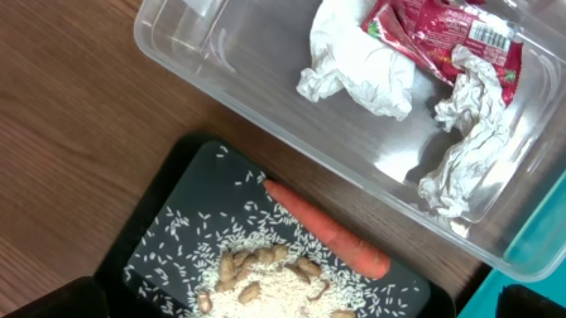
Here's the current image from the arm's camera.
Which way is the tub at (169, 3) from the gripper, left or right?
Left, judging by the image.
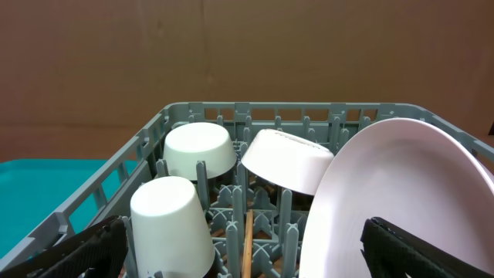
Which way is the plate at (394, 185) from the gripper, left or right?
Right, judging by the image.
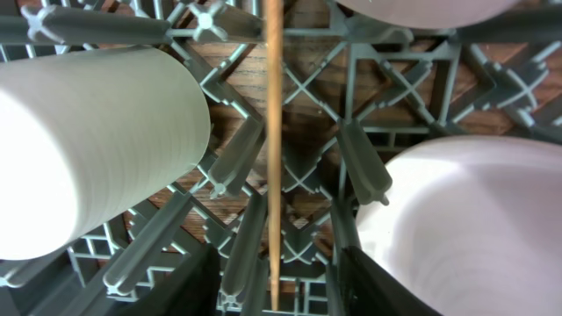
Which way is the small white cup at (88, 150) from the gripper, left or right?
Left, judging by the image.
